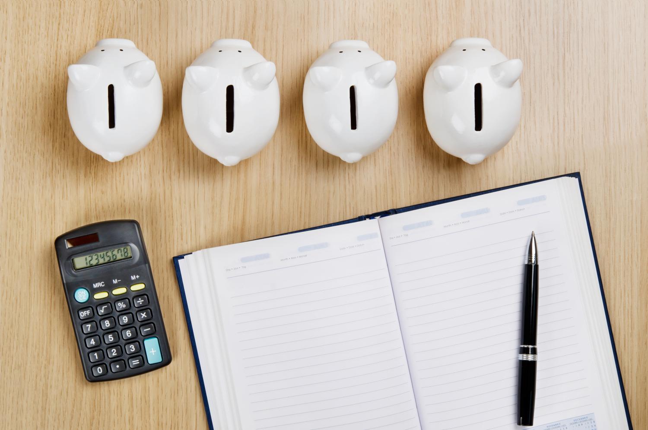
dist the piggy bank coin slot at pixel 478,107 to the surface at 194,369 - 27.5 cm
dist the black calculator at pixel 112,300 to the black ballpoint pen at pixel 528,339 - 30.0 cm
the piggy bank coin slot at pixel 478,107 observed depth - 44.1 cm
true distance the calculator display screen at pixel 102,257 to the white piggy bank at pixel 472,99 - 28.0 cm
